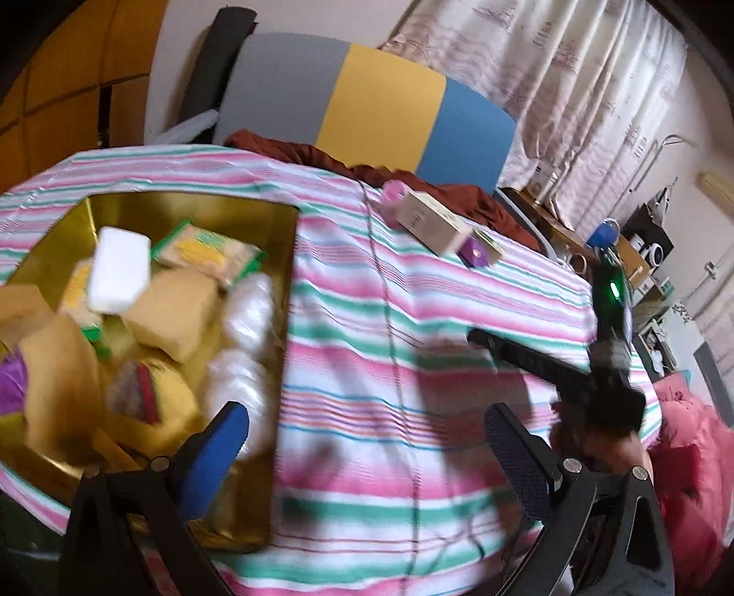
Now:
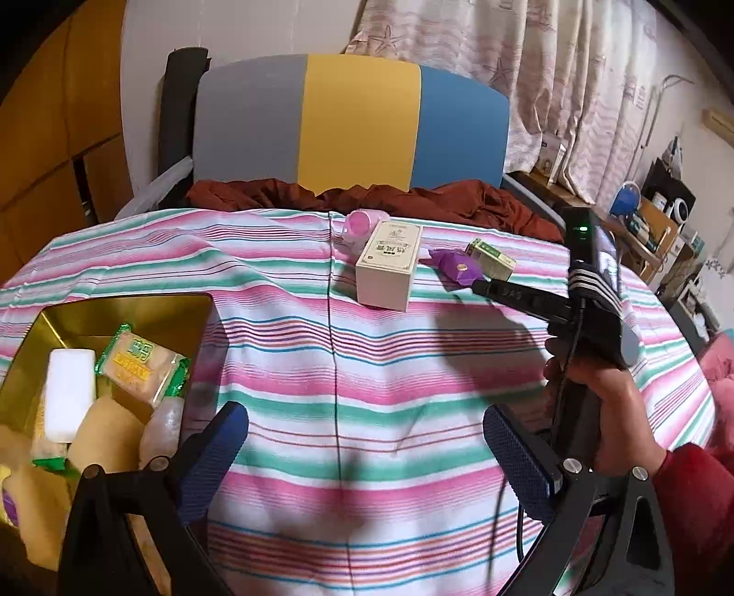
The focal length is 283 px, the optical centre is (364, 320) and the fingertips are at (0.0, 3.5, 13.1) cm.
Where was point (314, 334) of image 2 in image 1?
[365, 258]
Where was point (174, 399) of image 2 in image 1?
[256, 279]
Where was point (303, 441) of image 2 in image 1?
[364, 327]
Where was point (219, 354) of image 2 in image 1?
[291, 255]
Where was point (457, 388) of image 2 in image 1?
[466, 316]
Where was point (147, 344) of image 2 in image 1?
[218, 236]
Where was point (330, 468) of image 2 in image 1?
[385, 348]
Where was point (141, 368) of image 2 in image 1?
[214, 253]
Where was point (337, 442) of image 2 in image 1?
[389, 331]
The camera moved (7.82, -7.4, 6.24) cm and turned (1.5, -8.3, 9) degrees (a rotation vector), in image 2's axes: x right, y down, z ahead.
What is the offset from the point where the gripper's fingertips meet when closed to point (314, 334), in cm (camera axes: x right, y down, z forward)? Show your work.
Match in image 1: (365, 258)
Lens distortion: small
Corrected for the turn = (365, 258) rotated by (-1.5, 8.3, -9) degrees = (397, 263)
Parallax in x = 397 - 314 = 83 px
Pixels from centre = 397 - 364 = 33 px
Depth = (focal length * move right - pixels from centre * move ahead) / parallax = (283 * 7.82 - 33 * 6.24) / 83 = (2213.06 - 205.92) / 83 = 2007.14 / 83 = 24.2 cm
Right of the camera = (x - centre x) * depth / focal length = (314 - 364) * 24.2 / 283 = -4.3 cm
Down from the camera = (y - centre y) * depth / focal length = (334 - 320) * 24.2 / 283 = 1.2 cm
Offset = (right, down, depth) - fingertips = (-4.3, 1.2, 24.2) - (0.0, 3.5, 13.1) = (-4.3, -2.3, 11.1) cm
If I closed now, would that point be between the fingertips? no
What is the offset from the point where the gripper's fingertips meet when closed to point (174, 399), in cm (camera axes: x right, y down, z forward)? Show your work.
Match in image 1: (256, 279)
Lens distortion: too large to triangulate
Estimated depth: about 15.8 cm
Right of the camera: about -13.2 cm
Down from the camera: about 5.4 cm
Offset = (right, down, depth) - fingertips = (-13.2, 5.4, 15.8) - (0.0, 3.5, 13.1) = (-13.2, 1.9, 2.7) cm
If I closed now, would that point be between the fingertips? no
